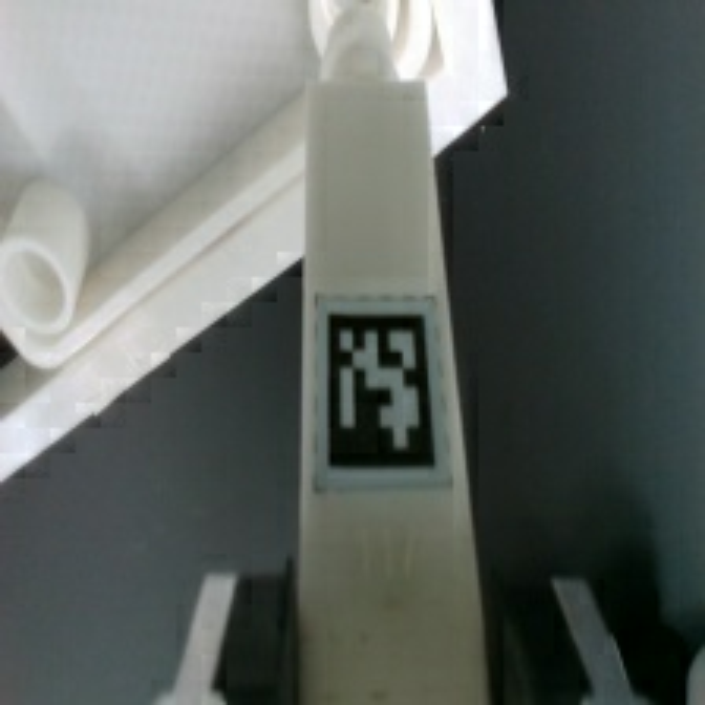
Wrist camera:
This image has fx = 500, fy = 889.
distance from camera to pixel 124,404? 0.309 m.
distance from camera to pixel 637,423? 0.341 m.
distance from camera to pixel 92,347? 0.247 m.
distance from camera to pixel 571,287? 0.288 m.
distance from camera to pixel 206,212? 0.226 m.
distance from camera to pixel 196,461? 0.334 m.
